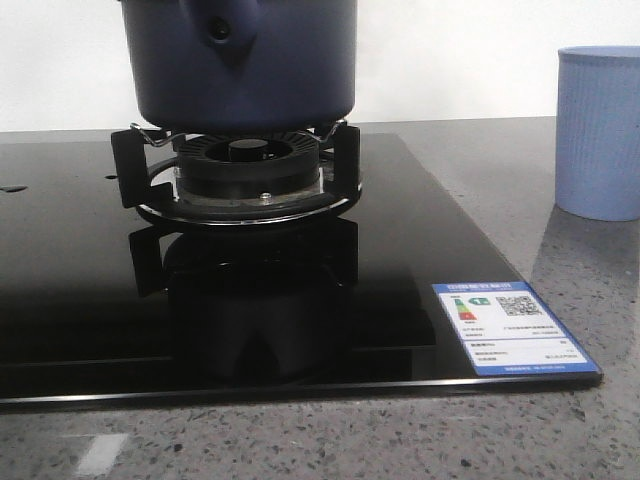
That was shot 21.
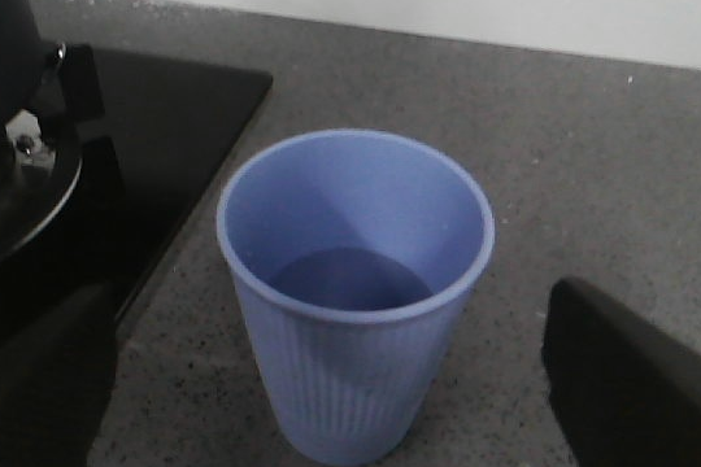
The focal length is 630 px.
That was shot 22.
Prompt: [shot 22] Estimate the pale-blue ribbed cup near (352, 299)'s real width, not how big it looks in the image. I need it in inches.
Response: 3 in

